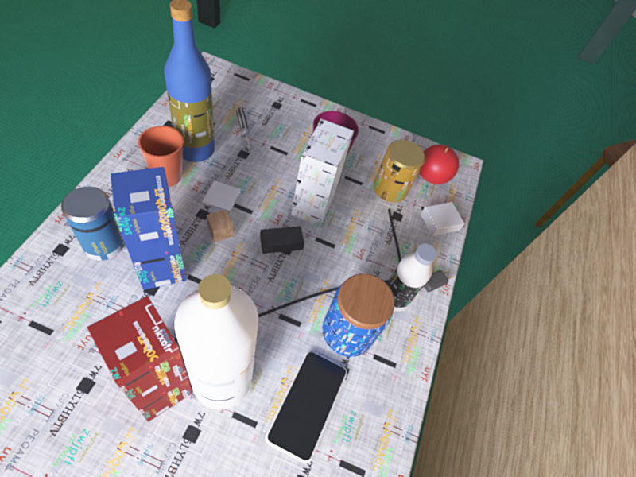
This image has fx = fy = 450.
**Along the viewing direction, how far away is the can at (93, 222)?**
66.2 centimetres

**Need the farther of the spot at pixel (188, 393) and the cup at (163, 146) from the camera.**
The cup at (163, 146)

**I want to know how far the bottle at (189, 87) is from the camera.**
74.3 centimetres

**Which object has the greater depth, the spot at pixel (420, 181) or the spot at pixel (11, 146)?**
The spot at pixel (11, 146)

**Which one is closer to the lens, the spot at pixel (374, 288) or the spot at pixel (67, 180), in this image?**
The spot at pixel (374, 288)

